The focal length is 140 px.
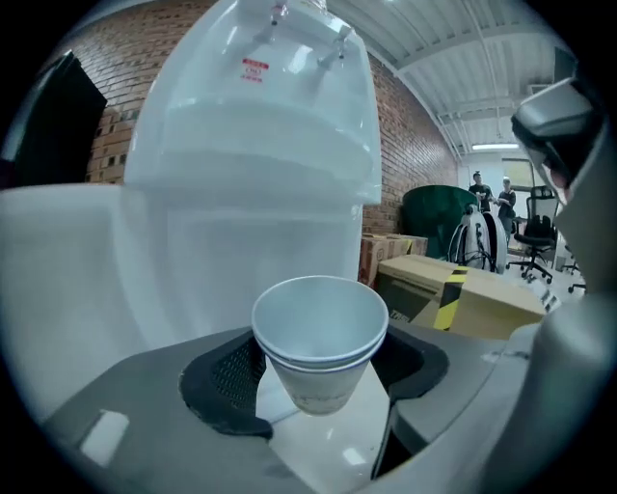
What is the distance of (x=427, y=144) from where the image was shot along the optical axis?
4.760 feet

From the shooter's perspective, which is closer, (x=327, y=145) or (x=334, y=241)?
(x=327, y=145)

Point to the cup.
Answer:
(320,338)

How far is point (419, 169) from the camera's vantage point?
1356 millimetres

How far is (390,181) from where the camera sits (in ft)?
3.559

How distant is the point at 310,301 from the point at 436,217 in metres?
1.312

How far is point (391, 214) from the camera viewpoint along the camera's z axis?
115.1 cm

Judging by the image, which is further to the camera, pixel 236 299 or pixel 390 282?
pixel 390 282

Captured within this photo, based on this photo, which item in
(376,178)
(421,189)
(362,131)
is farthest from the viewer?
(421,189)

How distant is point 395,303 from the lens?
1.478 ft

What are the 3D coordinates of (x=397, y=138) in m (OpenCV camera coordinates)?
(0.833, -1.066, 1.073)

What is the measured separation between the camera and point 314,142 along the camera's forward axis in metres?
0.141

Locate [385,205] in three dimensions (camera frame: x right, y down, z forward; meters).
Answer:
(0.607, -0.356, 1.088)

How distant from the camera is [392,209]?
3.775 ft

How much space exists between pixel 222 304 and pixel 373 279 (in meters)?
0.478

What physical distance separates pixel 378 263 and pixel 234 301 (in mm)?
470

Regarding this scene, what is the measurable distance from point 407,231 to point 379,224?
0.369 metres

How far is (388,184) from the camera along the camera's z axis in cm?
107.3
